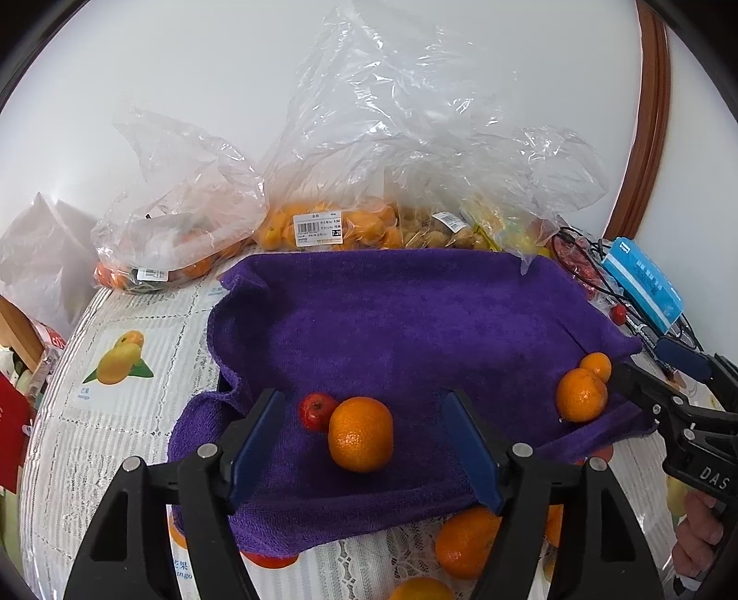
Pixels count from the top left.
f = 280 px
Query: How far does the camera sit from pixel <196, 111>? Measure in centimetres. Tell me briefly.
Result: Approximately 24.9 cm.
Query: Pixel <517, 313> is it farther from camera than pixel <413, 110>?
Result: yes
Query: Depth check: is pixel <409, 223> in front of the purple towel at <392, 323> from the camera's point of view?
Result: no
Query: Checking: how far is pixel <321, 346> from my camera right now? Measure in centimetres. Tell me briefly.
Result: 21.2 cm or so.
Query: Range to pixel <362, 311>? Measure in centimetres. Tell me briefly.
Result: Roughly 24.3 cm.
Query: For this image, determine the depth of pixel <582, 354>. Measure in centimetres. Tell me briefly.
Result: Looks like 21.6 cm.
